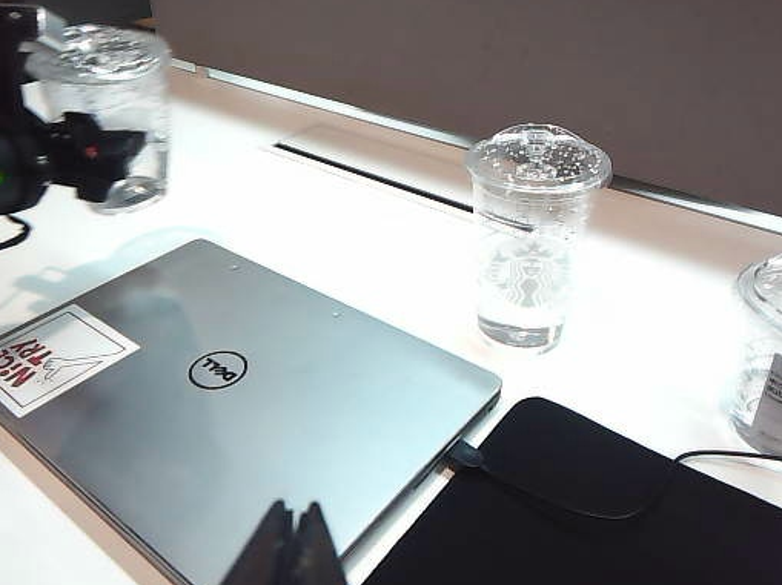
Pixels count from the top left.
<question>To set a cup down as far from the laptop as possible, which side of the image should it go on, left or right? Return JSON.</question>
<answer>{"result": "right"}</answer>
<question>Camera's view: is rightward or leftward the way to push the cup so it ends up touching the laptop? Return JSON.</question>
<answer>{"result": "leftward"}</answer>
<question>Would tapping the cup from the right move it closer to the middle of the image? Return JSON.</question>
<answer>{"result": "yes"}</answer>
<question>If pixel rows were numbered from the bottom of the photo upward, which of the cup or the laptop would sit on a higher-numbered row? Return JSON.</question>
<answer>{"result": "the cup"}</answer>
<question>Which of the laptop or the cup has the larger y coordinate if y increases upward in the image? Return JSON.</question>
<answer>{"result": "the cup"}</answer>
